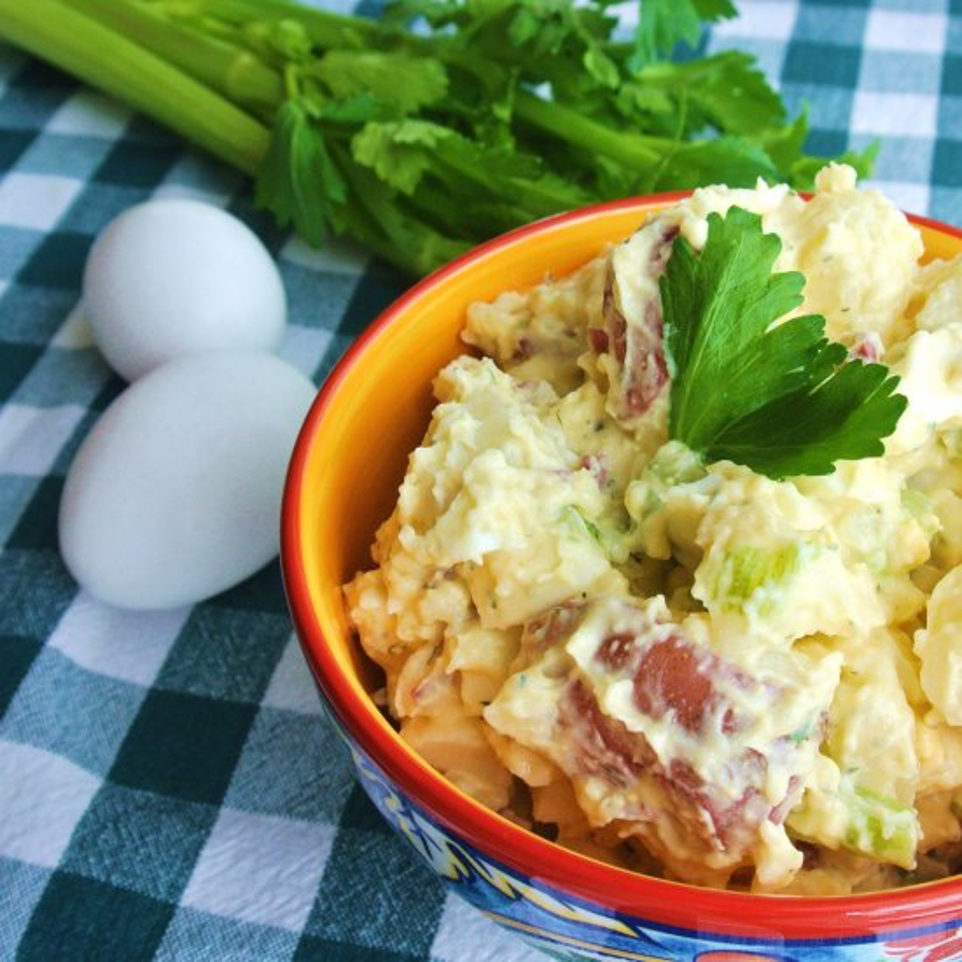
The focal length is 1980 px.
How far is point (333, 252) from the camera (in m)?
0.474
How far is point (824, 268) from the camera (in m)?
0.314
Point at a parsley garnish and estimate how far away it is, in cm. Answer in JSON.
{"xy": [763, 361], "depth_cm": 30.7}
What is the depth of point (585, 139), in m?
0.451
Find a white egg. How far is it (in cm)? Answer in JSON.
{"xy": [184, 480], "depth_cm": 38.2}
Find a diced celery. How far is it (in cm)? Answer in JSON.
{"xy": [754, 574], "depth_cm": 28.3}
